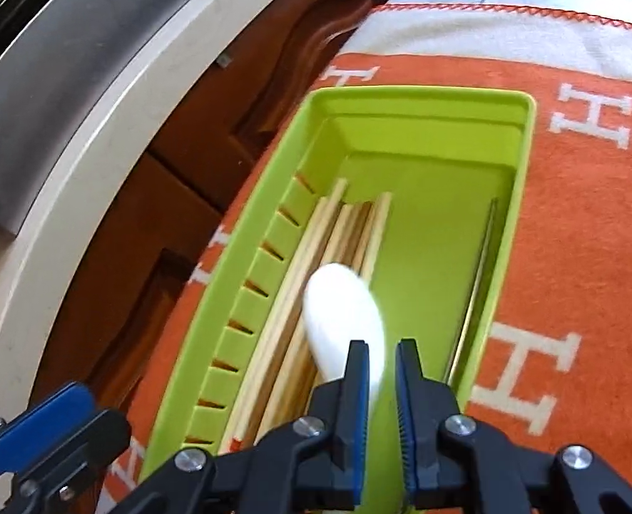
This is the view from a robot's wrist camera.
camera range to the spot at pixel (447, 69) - 0.22 m.
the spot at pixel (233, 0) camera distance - 0.24 m.
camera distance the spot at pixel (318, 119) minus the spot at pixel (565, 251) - 0.06 m.
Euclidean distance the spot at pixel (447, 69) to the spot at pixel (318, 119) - 0.10 m.
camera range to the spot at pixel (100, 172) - 0.21 m.
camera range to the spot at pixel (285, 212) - 0.19 m.
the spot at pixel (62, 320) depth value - 0.23 m.
